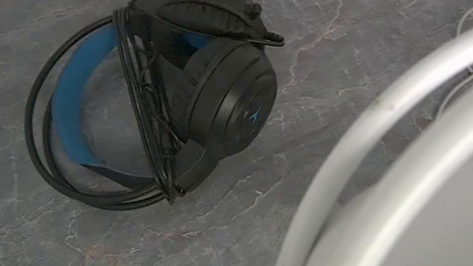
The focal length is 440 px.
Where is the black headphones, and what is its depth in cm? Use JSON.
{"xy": [198, 111], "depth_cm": 34.3}
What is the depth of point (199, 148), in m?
0.36
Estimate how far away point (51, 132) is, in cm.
41.3
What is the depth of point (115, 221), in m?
0.39
